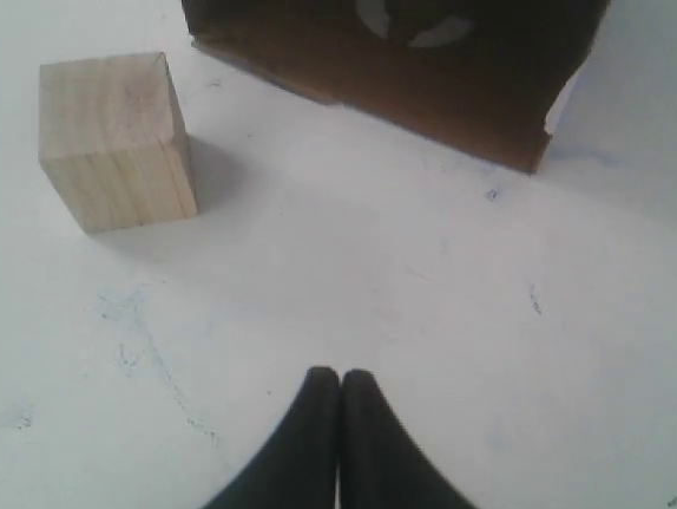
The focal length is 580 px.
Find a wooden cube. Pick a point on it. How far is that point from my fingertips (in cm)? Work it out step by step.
Where the fingertips would meet: pixel (337, 413), depth ~ 12.0 cm
Wooden cube: pixel (116, 141), depth ~ 26.5 cm
Ahead = object depth - fingertip depth = 26.5 - 12.0 = 14.5 cm
Right of the fingertips ~ -10.1 cm
Down from the fingertips ~ -8.5 cm
Total distance = sqrt(ahead**2 + right**2 + down**2) = sqrt(14.5**2 + (-10.1)**2 + (-8.5)**2) = 19.6 cm
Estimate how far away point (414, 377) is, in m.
0.280
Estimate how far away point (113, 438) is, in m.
0.260
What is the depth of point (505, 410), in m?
0.274
